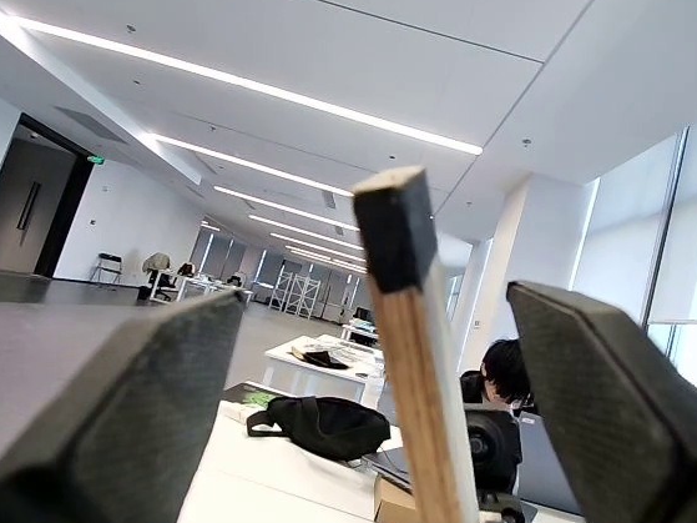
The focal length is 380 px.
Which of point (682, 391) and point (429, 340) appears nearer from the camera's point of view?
point (682, 391)

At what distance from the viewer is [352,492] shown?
0.728 metres

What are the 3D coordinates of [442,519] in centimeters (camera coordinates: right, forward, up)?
(2.2, 8.6, -6.1)

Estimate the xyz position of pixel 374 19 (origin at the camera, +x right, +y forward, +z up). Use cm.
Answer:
(14.6, 218.5, 134.4)

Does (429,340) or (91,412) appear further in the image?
(429,340)

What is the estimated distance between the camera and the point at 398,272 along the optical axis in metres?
0.081

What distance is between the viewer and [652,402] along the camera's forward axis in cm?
5.1

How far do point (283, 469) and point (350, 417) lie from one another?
196 mm

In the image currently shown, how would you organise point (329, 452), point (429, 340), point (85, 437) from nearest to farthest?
point (85, 437) < point (429, 340) < point (329, 452)

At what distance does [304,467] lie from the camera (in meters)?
0.773

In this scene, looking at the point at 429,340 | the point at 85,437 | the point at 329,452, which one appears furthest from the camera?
the point at 329,452

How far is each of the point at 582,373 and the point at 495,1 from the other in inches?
92.79

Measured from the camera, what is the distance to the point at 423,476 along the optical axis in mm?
85

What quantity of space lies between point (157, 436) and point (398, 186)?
64 mm

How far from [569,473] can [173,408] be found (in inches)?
2.90

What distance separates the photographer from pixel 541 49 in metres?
2.095

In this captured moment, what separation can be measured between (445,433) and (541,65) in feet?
8.595

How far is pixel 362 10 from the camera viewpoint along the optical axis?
2153 mm

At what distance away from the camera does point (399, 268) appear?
81 mm

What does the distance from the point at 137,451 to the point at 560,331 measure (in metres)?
0.076

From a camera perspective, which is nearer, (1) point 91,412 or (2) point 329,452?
(1) point 91,412

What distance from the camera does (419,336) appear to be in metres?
0.074

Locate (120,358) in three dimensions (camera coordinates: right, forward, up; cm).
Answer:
(-3.5, 5.8, -1.5)
